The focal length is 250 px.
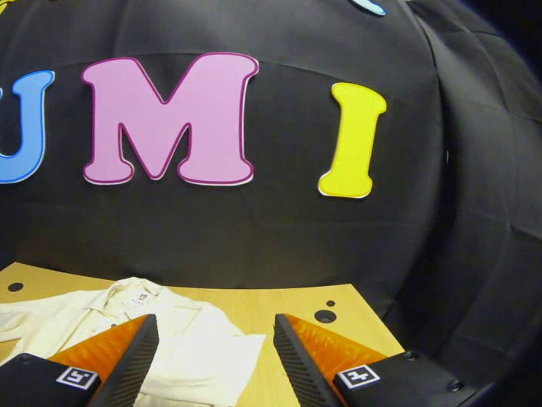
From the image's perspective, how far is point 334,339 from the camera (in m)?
0.103

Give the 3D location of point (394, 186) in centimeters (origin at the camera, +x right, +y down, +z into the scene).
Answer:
(35.7, -5.9, 62.5)

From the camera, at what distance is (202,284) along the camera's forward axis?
0.589 m

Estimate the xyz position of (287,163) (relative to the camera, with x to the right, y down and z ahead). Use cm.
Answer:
(3.8, -9.6, 51.7)

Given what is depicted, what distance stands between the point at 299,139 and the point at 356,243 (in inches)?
14.19

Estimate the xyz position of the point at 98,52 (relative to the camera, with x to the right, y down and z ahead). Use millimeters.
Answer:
(-325, -375, 313)

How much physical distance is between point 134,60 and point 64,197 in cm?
38.1

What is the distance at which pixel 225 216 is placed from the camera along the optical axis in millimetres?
521

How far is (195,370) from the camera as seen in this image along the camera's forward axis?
286mm

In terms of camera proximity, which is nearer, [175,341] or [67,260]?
[175,341]

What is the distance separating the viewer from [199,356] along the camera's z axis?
0.317 metres

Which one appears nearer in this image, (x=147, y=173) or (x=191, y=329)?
(x=191, y=329)

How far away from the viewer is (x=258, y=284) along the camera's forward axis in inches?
24.40

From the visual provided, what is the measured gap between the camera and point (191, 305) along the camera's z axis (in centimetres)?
48.1

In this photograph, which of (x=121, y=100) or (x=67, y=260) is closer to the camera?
(x=121, y=100)

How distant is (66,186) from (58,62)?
340 mm

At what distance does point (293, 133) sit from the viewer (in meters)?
0.496

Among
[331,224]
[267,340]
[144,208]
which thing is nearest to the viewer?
[267,340]

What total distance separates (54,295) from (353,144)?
0.866m

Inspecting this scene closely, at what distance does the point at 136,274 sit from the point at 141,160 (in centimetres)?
34.6

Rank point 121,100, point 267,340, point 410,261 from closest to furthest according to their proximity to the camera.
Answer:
point 121,100
point 267,340
point 410,261

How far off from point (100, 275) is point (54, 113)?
503 mm

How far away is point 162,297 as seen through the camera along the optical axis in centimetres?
49.9
